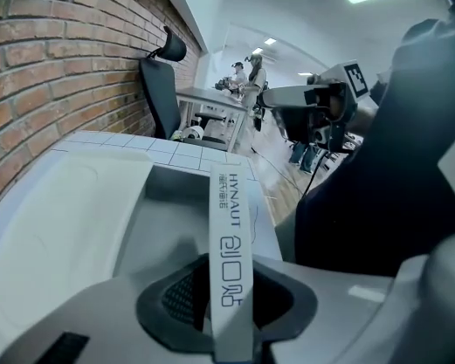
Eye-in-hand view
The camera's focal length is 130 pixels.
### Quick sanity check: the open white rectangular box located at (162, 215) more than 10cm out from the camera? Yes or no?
Yes

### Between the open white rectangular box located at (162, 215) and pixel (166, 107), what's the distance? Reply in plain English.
The vector from the open white rectangular box located at (162, 215) to pixel (166, 107) has a length of 79.4cm.

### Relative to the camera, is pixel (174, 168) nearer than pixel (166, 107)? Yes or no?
Yes

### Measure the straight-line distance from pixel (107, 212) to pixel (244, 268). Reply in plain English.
The segment joining pixel (107, 212) and pixel (244, 268) has a length of 12.4cm.

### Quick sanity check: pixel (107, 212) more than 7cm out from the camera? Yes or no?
Yes

